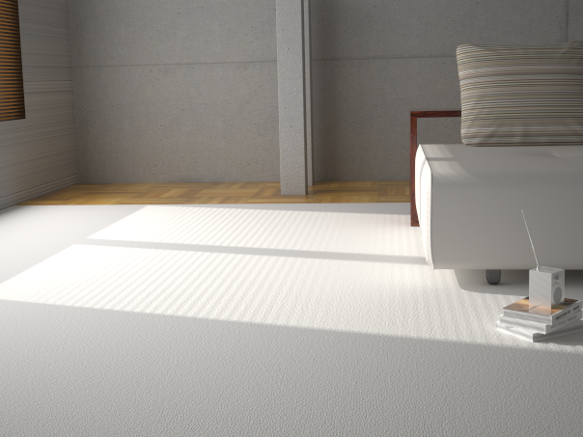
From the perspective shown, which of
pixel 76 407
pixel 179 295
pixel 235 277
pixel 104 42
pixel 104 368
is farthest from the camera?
pixel 104 42

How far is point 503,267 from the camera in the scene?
373 cm

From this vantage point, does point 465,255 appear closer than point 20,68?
Yes

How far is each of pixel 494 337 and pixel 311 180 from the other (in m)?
4.45

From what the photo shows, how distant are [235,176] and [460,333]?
194 inches

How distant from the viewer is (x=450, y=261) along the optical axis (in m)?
3.73

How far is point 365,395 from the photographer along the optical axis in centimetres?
255

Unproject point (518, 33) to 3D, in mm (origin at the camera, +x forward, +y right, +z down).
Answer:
(7355, 1968, -1605)

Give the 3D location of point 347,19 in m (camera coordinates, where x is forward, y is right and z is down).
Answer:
(7.50, 0.50, -1.76)

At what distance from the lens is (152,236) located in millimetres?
5193

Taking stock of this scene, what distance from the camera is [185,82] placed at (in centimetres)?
776

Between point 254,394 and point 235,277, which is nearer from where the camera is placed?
point 254,394

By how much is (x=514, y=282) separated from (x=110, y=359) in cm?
188

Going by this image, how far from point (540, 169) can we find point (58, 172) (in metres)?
4.97

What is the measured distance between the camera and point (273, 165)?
307 inches

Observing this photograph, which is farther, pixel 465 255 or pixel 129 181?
pixel 129 181

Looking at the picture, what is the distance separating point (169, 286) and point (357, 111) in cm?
408

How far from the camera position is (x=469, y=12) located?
737 centimetres

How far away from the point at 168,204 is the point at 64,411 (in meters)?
4.09

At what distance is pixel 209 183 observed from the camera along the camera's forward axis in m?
7.77

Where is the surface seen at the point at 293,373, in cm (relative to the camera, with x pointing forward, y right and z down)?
(274, 1, 50)

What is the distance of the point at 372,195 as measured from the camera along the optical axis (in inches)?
266

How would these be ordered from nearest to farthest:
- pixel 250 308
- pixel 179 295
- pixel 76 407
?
1. pixel 76 407
2. pixel 250 308
3. pixel 179 295
